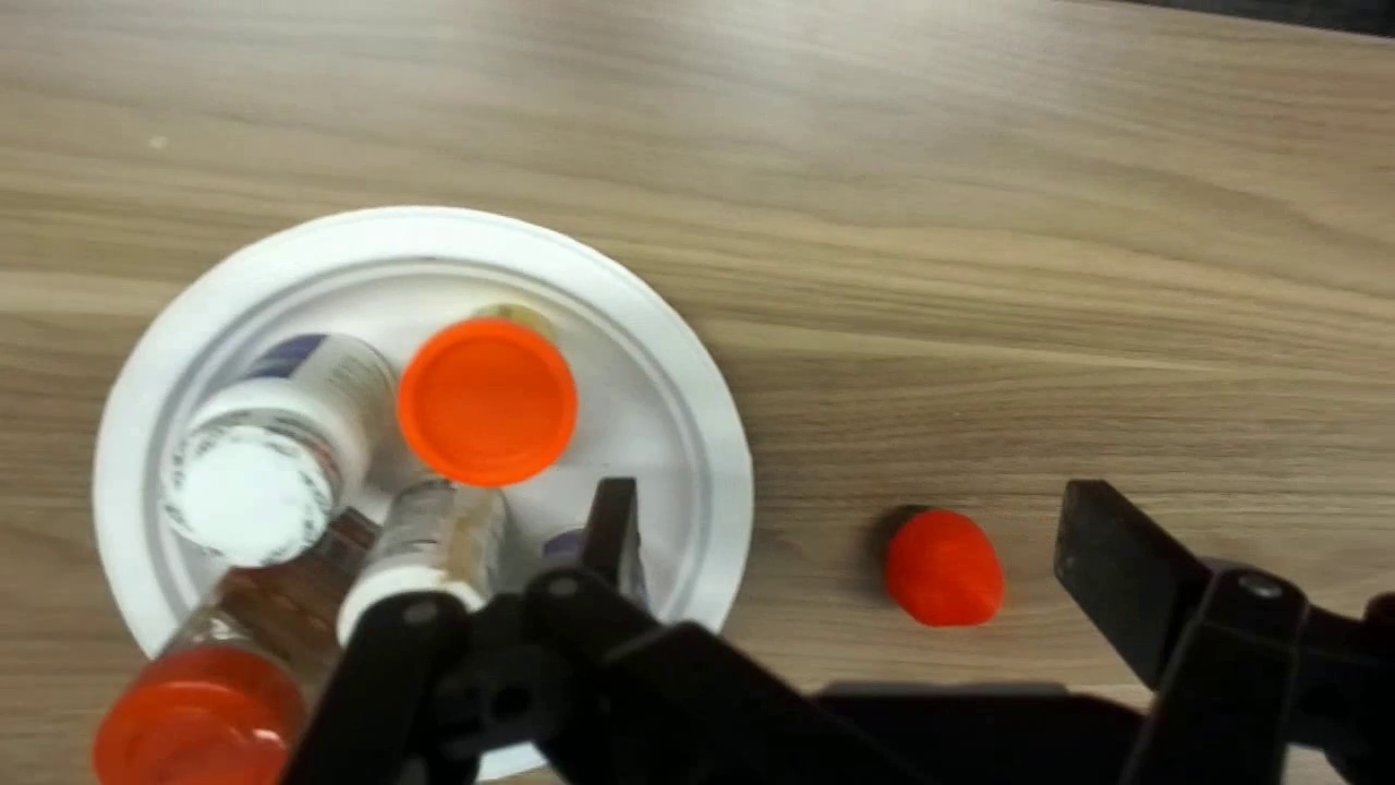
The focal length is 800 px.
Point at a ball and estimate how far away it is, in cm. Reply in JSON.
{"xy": [943, 569], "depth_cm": 29.3}
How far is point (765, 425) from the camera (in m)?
0.308
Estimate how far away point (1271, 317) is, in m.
0.326
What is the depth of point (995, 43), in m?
0.277
